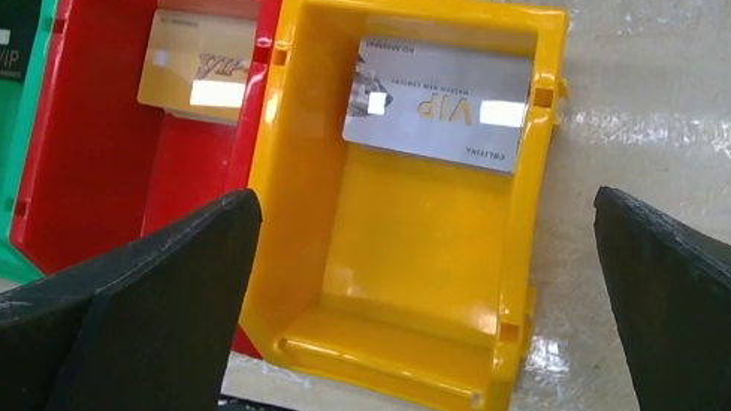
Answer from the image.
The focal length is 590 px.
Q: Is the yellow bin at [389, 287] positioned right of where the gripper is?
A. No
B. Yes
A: A
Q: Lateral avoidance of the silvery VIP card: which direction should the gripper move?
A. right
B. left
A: B
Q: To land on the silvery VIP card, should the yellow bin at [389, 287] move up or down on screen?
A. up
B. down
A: A
